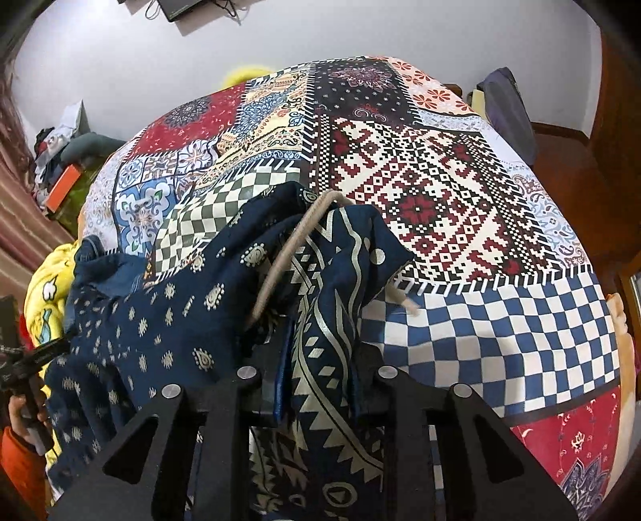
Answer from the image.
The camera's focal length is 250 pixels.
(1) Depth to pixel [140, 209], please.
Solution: 0.328 m.
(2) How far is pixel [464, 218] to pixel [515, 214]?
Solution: 0.057 m.
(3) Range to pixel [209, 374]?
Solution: 0.103 m.
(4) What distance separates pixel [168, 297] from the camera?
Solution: 0.129 m.
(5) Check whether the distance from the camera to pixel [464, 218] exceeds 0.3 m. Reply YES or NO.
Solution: NO.
